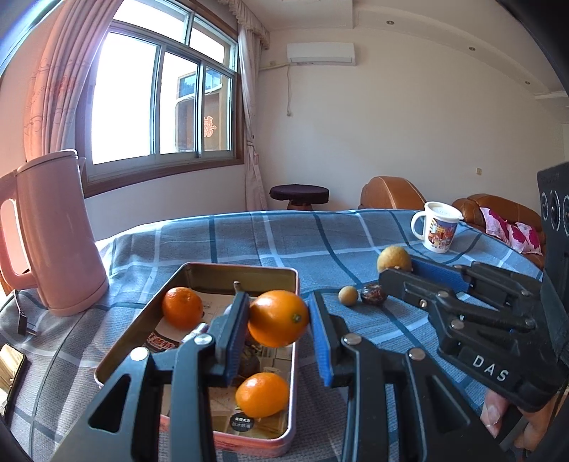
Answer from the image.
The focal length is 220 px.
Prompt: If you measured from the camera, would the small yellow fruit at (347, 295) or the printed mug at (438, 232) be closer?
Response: the small yellow fruit

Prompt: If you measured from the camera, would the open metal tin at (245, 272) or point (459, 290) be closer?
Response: point (459, 290)

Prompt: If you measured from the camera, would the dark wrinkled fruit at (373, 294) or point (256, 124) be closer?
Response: the dark wrinkled fruit at (373, 294)

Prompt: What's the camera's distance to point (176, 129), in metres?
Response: about 1.370 m

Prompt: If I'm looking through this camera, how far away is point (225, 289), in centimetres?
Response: about 28.3 cm

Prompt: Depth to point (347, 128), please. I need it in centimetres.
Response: about 211.6 cm

